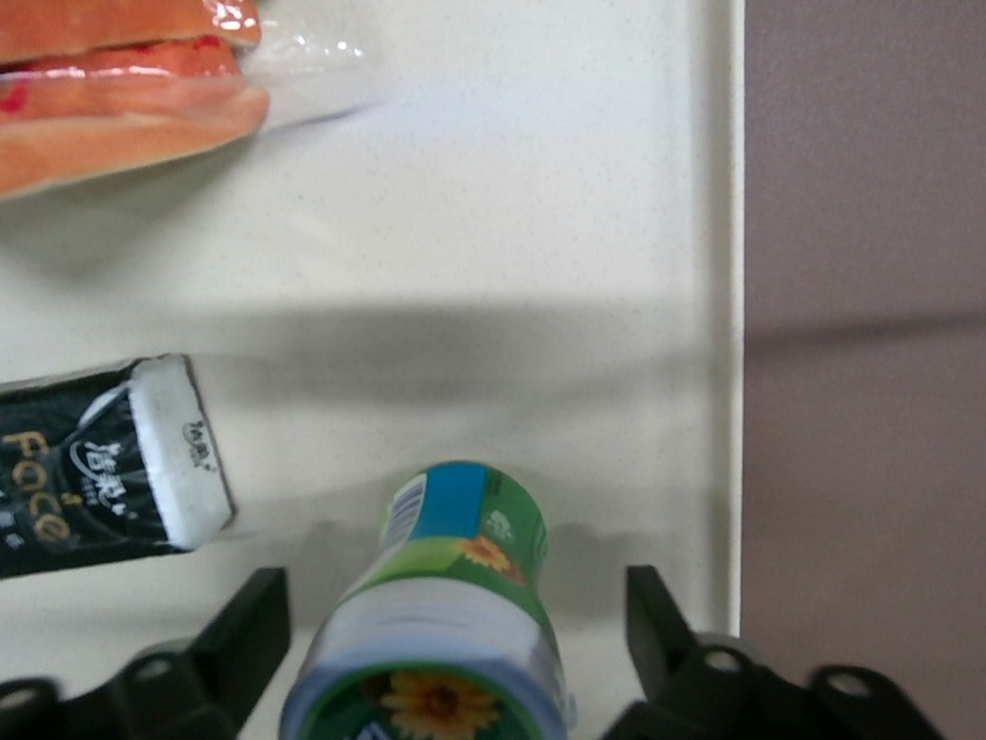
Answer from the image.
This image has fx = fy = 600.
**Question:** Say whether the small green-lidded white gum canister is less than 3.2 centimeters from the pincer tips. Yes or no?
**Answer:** No

